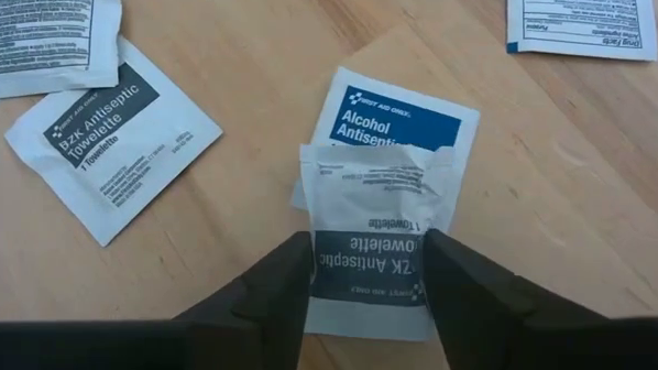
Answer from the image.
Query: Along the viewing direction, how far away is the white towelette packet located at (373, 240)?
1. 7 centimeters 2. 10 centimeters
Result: 2
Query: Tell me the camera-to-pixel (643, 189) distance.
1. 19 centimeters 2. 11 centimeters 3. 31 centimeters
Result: 2
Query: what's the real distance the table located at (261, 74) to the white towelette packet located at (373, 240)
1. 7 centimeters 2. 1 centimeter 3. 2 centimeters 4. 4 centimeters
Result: 1
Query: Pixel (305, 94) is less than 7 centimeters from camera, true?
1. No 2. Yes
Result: 1
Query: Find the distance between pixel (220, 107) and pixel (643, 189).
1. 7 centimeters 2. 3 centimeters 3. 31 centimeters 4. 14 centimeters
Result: 4
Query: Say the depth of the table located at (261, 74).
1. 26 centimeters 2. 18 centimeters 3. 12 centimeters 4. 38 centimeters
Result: 3
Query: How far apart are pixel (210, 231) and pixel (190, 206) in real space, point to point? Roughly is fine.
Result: 1 centimeter
